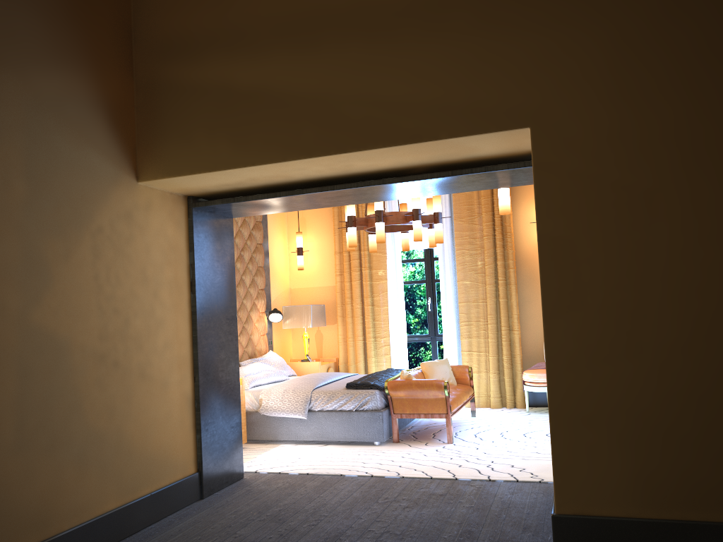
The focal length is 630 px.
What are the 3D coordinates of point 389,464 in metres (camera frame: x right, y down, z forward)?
(0.23, 1.50, 5.19)

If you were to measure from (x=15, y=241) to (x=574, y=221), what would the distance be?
2.84m

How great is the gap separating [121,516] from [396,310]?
512 cm

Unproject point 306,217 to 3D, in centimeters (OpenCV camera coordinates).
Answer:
(-78, -96, 894)

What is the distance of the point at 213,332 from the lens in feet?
15.6

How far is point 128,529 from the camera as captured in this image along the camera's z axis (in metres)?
3.77

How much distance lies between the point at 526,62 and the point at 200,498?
3582 mm

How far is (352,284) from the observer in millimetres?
8460

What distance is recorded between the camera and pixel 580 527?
3.14 metres

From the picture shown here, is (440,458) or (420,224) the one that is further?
(420,224)

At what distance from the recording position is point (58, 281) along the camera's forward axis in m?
3.41

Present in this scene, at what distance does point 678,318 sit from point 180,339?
3141 millimetres

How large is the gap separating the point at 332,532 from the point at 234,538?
57 centimetres

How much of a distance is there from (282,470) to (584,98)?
12.0ft

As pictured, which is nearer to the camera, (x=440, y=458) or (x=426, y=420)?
(x=440, y=458)

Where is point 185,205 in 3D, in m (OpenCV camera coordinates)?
(-1.29, -0.57, 4.58)

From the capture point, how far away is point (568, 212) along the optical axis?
322cm

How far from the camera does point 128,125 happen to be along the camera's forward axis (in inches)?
159

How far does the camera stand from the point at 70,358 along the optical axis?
136 inches

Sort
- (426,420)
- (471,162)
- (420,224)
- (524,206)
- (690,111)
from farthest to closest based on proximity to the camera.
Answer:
1. (524,206)
2. (426,420)
3. (420,224)
4. (471,162)
5. (690,111)

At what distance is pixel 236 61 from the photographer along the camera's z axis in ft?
12.7

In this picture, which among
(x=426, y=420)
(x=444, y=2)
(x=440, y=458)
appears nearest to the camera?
(x=444, y=2)
